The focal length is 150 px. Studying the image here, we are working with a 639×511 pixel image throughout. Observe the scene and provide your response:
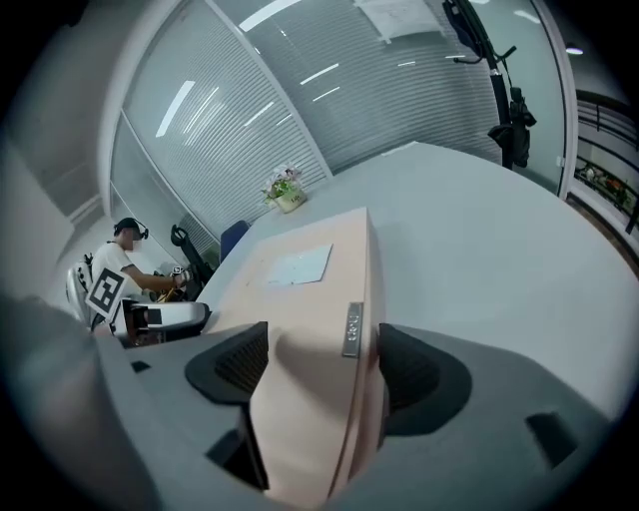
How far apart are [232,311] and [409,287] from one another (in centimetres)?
18.8

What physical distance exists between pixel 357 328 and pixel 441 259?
0.428 feet

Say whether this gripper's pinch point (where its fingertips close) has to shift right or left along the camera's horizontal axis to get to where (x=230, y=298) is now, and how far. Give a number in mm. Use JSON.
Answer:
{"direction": "left", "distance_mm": 96}

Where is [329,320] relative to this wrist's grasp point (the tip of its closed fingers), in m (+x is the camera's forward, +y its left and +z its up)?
(-0.003, -0.014, 0.002)

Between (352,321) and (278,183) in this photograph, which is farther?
(278,183)

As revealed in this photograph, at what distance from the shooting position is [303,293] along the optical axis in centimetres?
14.3

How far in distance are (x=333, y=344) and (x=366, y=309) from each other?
32 millimetres

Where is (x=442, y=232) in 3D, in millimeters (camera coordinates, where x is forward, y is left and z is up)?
(165, -161, 25)

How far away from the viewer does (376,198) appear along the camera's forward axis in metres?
0.32

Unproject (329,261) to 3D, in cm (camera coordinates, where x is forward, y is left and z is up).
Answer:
(15.3, -1.0, -1.1)

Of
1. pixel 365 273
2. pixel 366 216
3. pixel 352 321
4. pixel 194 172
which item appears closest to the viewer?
pixel 352 321

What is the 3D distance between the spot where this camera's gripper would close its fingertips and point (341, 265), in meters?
0.06

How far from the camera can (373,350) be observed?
7.9 cm

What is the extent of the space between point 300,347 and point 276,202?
1.942 feet

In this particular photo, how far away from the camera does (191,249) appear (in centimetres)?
100.2

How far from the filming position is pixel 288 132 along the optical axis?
607 millimetres

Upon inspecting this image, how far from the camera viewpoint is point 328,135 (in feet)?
1.99

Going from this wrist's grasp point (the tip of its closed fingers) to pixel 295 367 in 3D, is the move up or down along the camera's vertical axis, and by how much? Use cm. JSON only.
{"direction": "down", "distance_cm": 2.7}

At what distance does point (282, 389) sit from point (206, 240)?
1.50 metres

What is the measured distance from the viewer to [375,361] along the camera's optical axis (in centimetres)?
8.0

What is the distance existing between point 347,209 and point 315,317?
0.29m

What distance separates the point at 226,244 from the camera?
2.957ft

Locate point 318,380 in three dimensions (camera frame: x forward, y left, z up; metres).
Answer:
(0.074, 0.002, -0.078)

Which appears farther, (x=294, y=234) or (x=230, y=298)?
(x=294, y=234)

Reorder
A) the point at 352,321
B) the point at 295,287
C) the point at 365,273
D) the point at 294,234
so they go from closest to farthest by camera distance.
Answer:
the point at 352,321 < the point at 365,273 < the point at 295,287 < the point at 294,234

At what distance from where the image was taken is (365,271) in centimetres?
12.2

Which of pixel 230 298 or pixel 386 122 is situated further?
pixel 386 122
